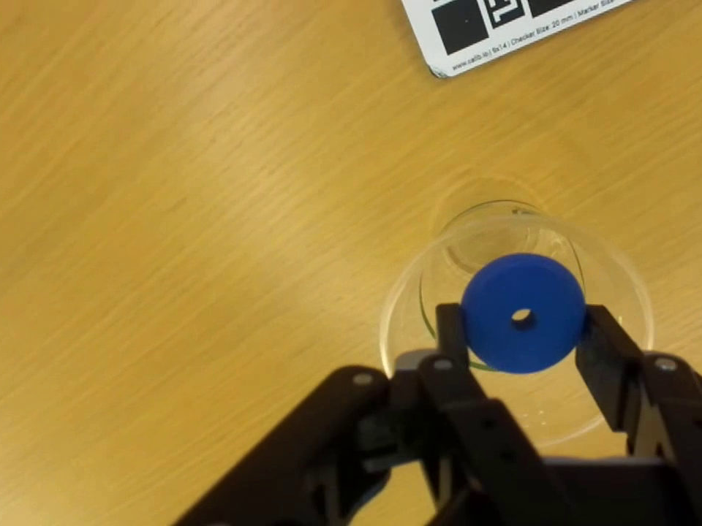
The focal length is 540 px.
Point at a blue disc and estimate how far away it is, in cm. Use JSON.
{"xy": [522, 296], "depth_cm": 16.3}
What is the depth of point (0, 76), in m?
0.263
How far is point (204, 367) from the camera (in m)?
0.330
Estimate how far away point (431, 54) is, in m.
0.242
